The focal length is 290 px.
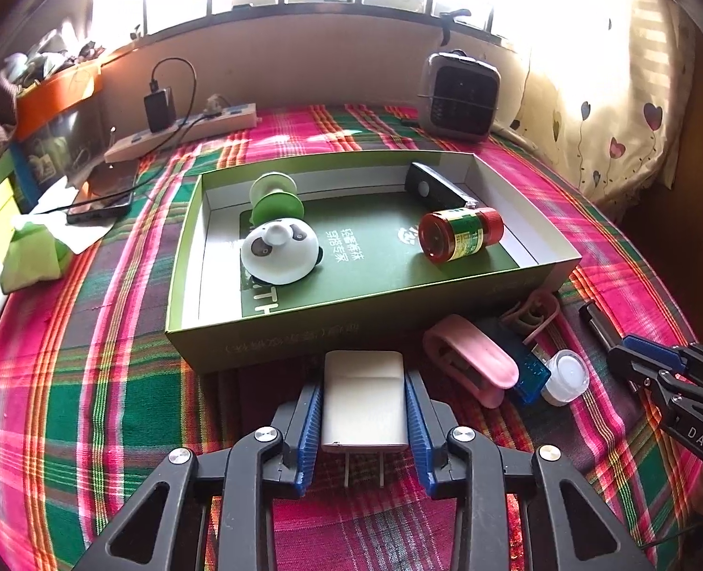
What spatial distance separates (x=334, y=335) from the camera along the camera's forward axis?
0.417 feet

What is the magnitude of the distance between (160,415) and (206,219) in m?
0.14

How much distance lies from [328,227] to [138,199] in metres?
0.21

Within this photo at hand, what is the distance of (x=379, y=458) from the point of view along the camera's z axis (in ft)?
0.34

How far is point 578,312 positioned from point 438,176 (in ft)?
0.49

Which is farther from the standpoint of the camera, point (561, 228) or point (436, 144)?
point (436, 144)

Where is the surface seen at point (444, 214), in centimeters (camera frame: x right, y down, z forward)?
(5.6, -4.3, 16.5)

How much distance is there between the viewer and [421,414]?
84 mm

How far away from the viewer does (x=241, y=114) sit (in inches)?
13.62

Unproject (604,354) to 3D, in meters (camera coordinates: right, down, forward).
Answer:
(0.175, 0.045, 0.141)

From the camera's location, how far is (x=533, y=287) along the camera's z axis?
153 millimetres

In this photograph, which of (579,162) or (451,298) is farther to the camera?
(579,162)

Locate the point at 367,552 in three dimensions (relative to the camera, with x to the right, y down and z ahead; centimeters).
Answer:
(0.5, 10.1, 7.6)

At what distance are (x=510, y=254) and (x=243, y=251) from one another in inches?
7.25

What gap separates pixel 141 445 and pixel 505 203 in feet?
0.97

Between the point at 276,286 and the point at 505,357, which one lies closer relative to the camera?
the point at 505,357

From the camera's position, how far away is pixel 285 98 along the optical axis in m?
0.47

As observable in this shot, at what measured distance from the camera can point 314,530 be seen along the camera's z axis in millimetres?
81

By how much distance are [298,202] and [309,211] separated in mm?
35

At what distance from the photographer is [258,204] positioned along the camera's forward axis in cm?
16.7

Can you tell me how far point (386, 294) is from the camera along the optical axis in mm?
115

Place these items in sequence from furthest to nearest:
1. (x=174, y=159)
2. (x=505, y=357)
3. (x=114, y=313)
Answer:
1. (x=174, y=159)
2. (x=114, y=313)
3. (x=505, y=357)

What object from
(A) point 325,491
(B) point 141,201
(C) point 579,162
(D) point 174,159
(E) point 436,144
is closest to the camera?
(A) point 325,491
